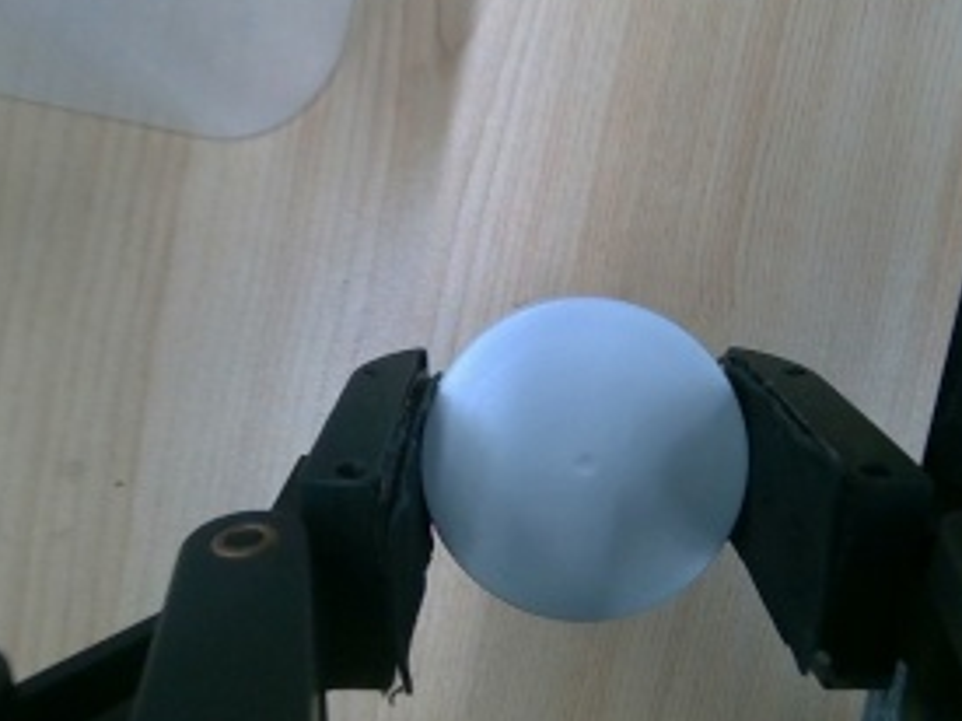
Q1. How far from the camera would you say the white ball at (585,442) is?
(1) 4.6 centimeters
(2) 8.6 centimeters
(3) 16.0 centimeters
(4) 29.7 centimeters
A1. (2)

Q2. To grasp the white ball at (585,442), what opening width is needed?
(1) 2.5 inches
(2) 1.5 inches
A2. (2)

